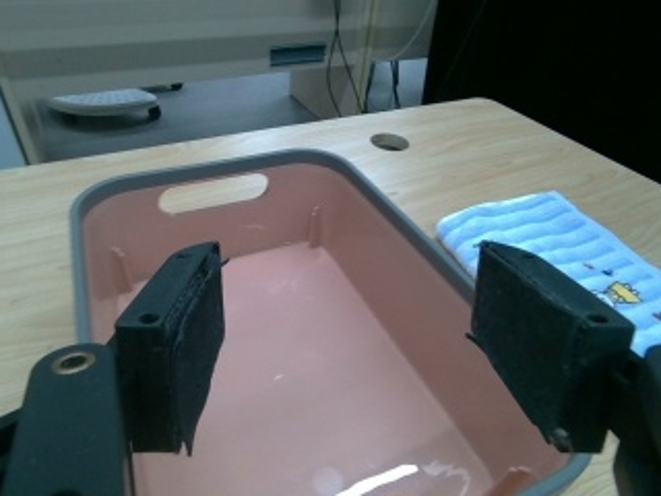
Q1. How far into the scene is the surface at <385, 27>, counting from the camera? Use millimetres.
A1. 1584

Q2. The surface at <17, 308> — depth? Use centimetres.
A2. 31.0

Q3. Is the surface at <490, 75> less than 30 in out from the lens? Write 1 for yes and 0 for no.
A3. 0

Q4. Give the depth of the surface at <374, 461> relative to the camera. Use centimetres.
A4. 25.2

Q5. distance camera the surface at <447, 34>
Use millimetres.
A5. 1459

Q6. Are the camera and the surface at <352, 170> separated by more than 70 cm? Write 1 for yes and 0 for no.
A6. 0

